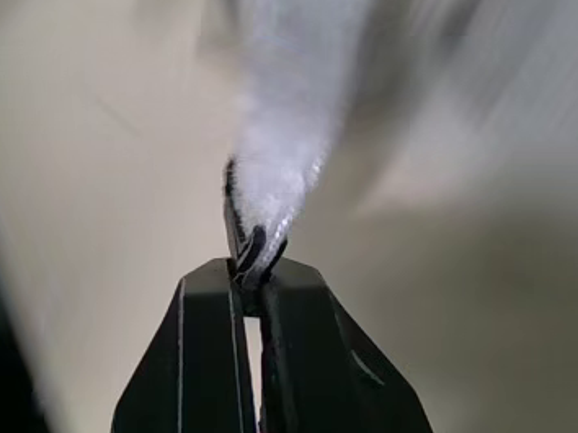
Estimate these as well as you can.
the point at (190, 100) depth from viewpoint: 137 mm
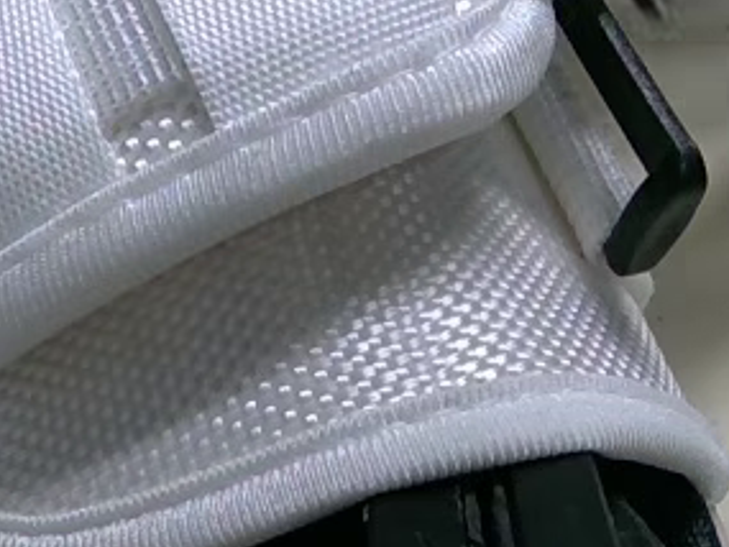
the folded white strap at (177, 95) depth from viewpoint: 73 mm
